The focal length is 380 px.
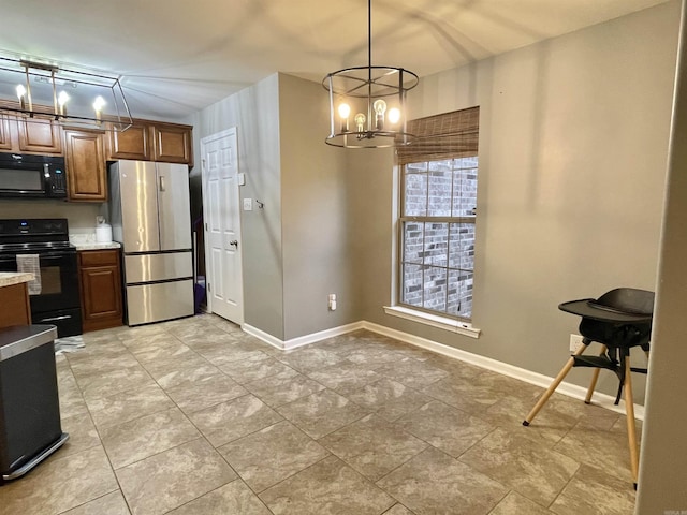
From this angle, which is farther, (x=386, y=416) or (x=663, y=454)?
(x=386, y=416)

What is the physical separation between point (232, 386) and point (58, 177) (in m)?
2.99

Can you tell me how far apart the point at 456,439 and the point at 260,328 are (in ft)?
7.31

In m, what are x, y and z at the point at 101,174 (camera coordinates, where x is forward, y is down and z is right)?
(4.19, -0.91, -2.66)

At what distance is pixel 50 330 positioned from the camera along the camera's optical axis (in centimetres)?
202

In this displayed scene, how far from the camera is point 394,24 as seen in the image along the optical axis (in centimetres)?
237

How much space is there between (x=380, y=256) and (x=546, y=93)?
194cm

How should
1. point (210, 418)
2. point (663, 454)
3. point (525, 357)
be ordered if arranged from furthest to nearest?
point (525, 357), point (210, 418), point (663, 454)

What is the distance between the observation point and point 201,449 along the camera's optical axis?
6.69ft

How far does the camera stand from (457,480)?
1.80 metres

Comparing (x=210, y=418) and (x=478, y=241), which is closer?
(x=210, y=418)

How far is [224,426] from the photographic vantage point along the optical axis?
88.7 inches

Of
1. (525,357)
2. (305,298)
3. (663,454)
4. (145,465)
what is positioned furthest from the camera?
(305,298)

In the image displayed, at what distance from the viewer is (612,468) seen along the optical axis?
1879 mm

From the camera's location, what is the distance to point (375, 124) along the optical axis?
78.1 inches

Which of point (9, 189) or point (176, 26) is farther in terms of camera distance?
point (9, 189)

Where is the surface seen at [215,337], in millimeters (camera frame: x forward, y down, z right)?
(3832, 804, -1289)

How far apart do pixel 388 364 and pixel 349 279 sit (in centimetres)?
108

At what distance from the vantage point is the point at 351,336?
3854 mm

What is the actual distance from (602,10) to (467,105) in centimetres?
100

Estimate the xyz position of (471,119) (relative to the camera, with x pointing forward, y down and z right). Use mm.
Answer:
(3021, -1093, 1017)

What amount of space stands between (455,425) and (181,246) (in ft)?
11.5

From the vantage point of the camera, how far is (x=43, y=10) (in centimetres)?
219
